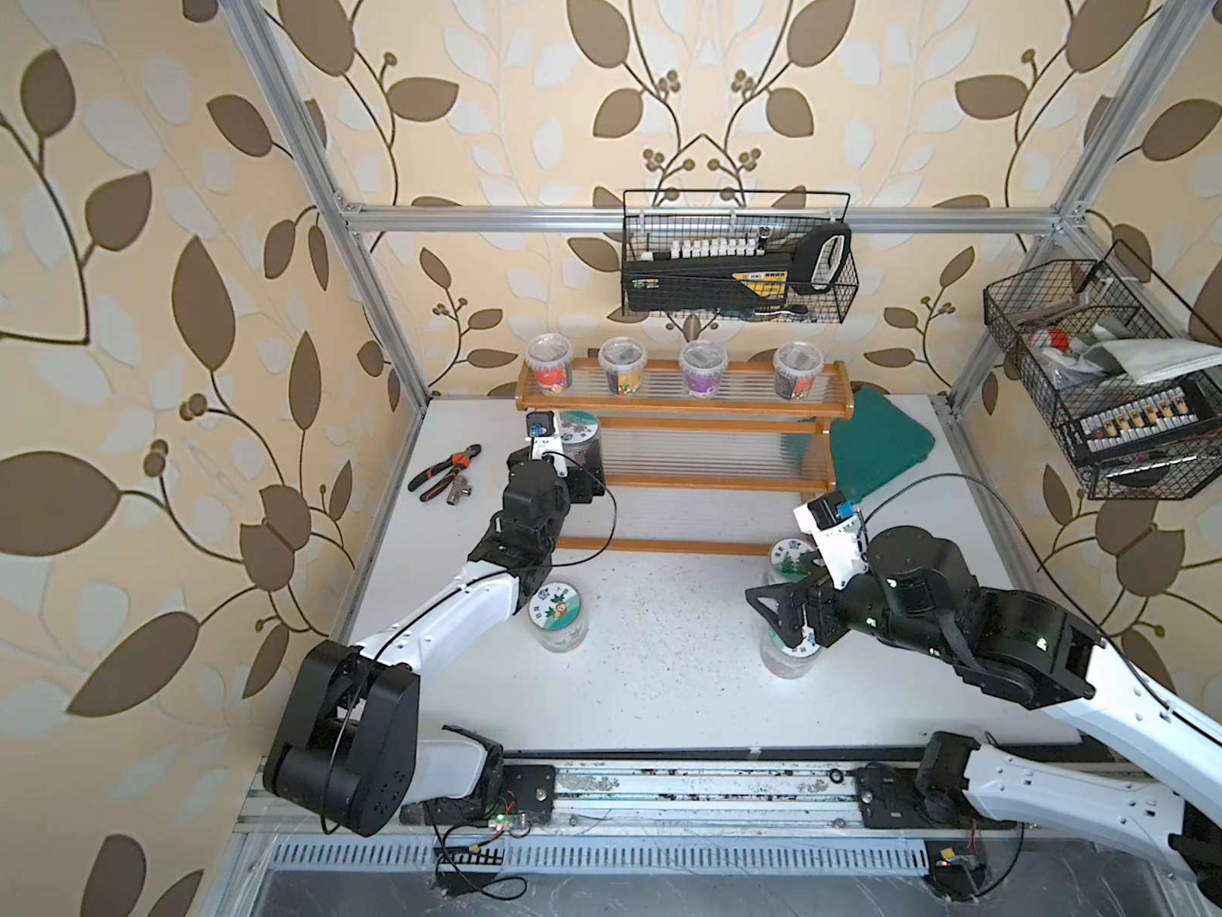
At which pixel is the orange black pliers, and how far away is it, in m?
(450, 472), 1.098 m
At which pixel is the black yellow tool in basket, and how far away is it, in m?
(756, 275), 0.826 m
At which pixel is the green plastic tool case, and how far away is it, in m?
(871, 449), 0.768 m
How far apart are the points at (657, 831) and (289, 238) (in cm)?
99.4
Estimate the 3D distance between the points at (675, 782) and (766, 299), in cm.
71.1
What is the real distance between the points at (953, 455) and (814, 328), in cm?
37.8
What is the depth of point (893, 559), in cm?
47.2
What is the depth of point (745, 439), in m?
1.18
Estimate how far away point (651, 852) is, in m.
0.72
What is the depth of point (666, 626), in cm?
90.9
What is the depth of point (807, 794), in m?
0.76
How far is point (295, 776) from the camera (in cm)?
42.9
